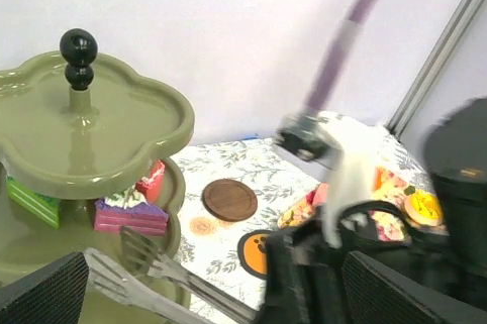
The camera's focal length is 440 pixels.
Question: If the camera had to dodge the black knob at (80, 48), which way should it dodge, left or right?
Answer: Right.

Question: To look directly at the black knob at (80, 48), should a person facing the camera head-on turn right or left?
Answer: Right.

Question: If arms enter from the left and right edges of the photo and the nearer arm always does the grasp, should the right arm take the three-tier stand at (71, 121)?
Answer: No.

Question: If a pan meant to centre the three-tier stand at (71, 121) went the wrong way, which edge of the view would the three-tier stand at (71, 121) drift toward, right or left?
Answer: Left.

